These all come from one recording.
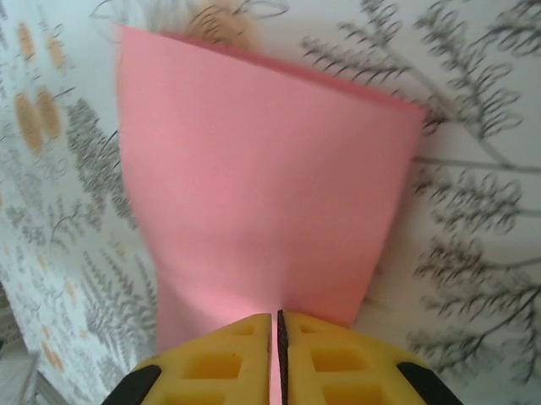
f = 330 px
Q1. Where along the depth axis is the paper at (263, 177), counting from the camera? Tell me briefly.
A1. 89 mm.

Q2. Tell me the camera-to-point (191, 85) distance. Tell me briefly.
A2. Roughly 93 mm.

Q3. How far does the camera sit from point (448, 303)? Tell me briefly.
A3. 74 mm or so.

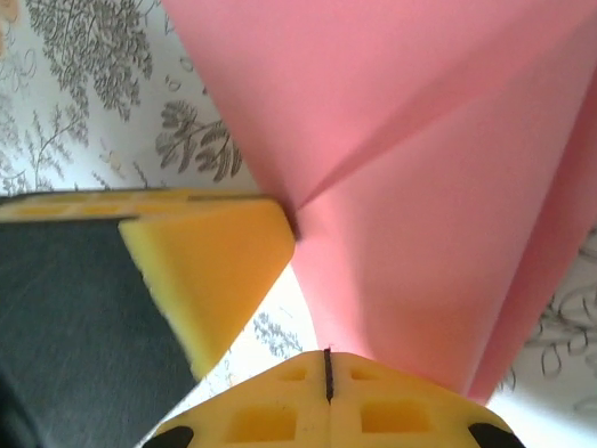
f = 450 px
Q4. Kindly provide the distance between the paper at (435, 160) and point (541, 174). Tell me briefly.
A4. The distance is about 18 mm.

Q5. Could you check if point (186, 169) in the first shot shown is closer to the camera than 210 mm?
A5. yes

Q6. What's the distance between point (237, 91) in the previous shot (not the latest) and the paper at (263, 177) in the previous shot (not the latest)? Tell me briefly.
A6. Just about 23 mm.

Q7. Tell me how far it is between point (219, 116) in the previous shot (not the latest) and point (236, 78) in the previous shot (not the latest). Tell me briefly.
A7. Just about 12 mm.

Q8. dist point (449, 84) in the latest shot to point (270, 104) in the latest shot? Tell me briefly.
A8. approx 44 mm

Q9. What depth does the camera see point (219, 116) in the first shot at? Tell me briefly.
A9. Roughly 91 mm.

